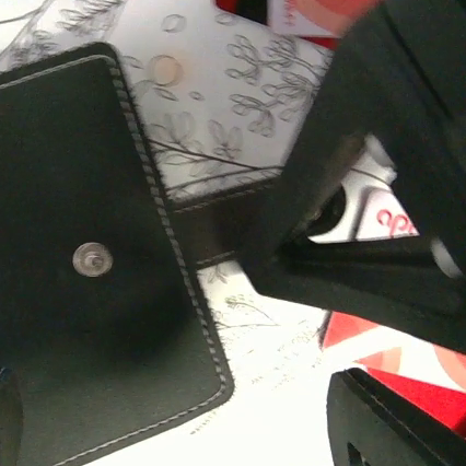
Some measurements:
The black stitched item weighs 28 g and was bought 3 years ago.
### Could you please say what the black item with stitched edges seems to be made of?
Leather or imitation leather

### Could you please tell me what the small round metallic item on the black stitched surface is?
It appears to be a metal snap fastener.

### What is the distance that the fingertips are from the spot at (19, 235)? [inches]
2.3

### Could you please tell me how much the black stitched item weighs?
The black stitched item weighs 28 g.

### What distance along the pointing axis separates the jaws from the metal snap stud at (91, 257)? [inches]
1.5

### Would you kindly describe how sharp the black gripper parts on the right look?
They look rather blurry and out of focus.

